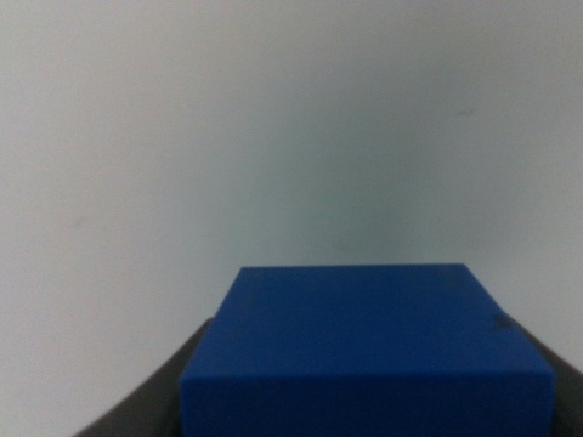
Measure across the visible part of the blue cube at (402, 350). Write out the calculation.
True size ≈ 5.9 cm
Endpoints: (196, 350), (537, 350)
Size in the image = 537 - 196 = 341 px
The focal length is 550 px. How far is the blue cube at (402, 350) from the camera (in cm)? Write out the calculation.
Distance from the camera = focal length · true size / size in the image = 550 · 5.9 / 341 = 9.5 cm
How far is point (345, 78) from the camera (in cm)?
16.5
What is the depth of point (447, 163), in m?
0.170
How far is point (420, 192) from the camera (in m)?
0.172
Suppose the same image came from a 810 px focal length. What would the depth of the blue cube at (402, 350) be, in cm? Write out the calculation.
Distance from the camera = focal length · true size / size in the image = 810 · 5.9 / 341 = 14.0 cm
